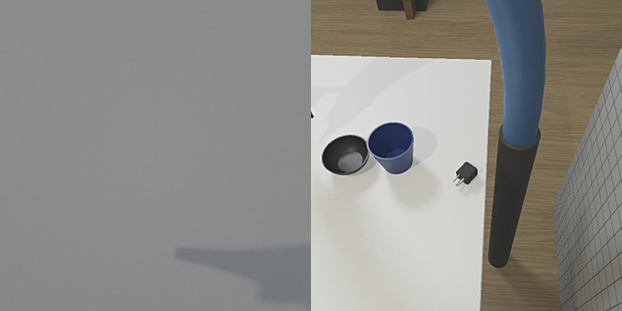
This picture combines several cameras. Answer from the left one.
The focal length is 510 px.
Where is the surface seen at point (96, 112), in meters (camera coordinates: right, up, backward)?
(-0.019, 0.014, -0.164)

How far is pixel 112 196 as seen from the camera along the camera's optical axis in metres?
0.171

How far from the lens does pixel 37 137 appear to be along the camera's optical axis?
0.544 feet

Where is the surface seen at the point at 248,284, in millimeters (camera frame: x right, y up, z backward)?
(33, -46, -180)

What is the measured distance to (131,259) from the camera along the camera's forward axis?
0.581 ft

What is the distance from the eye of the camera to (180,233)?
0.175 metres

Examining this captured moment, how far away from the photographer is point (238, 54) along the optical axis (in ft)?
0.524

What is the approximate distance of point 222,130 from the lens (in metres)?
0.166

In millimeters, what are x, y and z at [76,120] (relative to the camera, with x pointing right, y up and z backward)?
(-26, 11, -165)

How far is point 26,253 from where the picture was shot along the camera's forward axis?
176 millimetres

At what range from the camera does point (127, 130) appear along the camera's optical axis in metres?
0.166

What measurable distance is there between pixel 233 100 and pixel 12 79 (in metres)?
0.071

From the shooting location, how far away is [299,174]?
0.558 ft
